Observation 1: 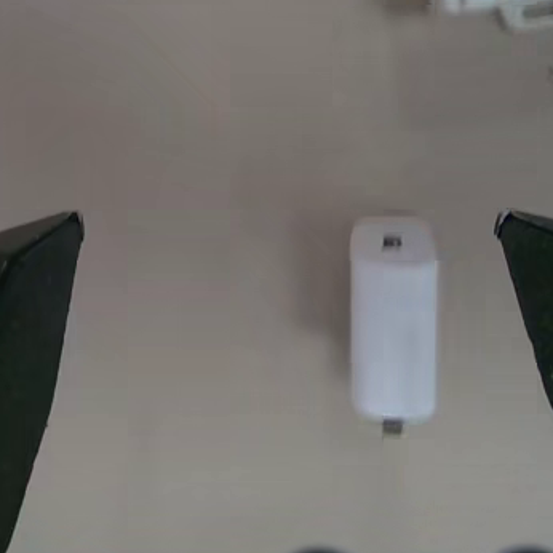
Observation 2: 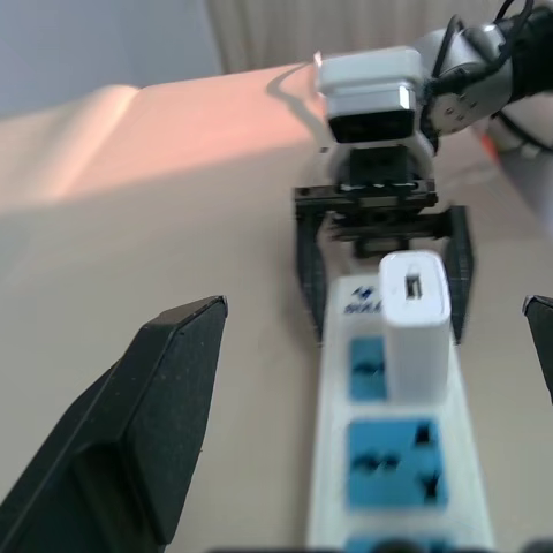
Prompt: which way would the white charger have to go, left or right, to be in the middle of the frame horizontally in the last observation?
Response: left

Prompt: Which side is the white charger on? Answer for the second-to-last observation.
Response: right

